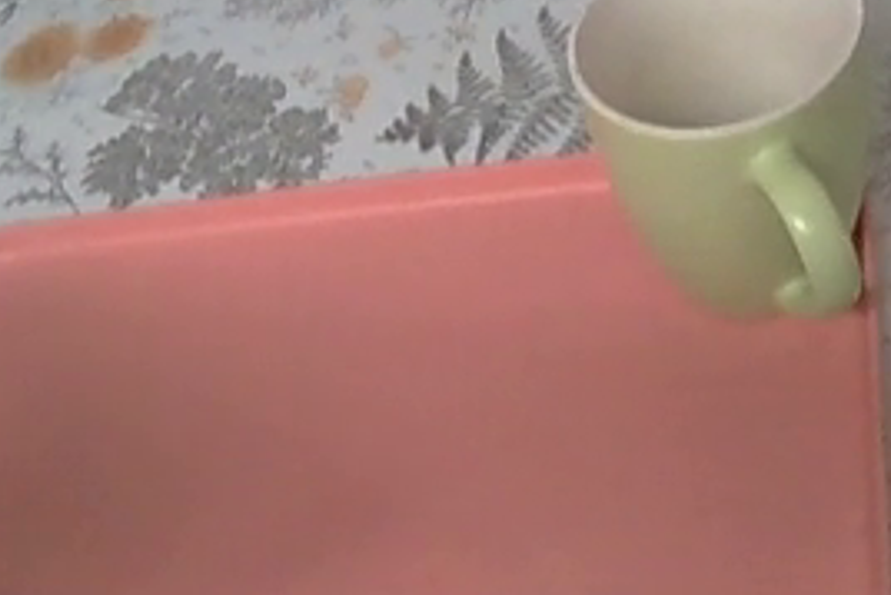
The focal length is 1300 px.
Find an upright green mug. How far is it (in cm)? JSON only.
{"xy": [723, 78], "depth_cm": 40.3}
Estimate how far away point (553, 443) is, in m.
0.424
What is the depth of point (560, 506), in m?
0.411
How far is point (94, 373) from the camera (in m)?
0.495
